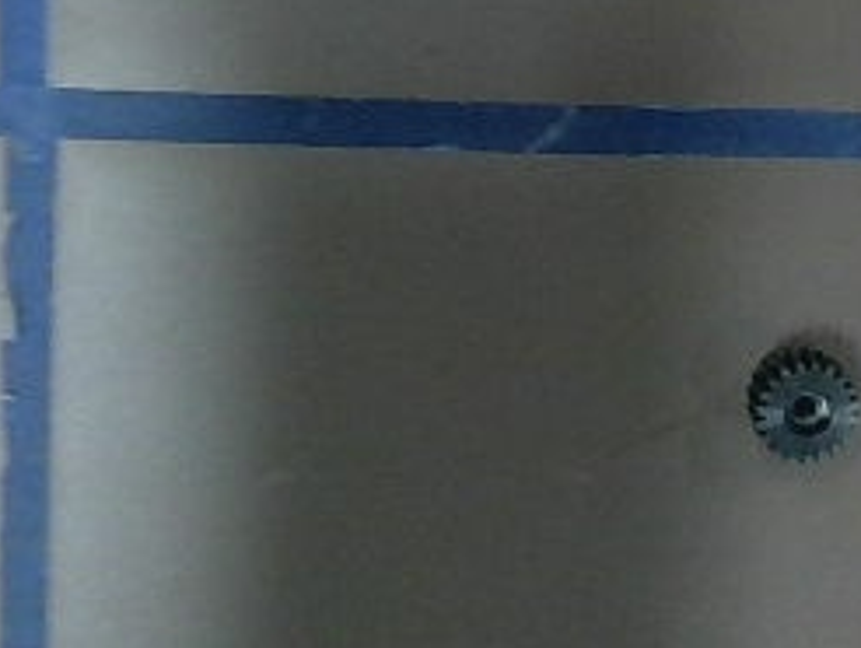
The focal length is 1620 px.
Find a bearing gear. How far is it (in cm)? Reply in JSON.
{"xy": [806, 404], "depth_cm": 33.3}
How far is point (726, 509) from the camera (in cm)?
34.0
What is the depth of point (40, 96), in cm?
31.9
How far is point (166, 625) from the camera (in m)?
0.338
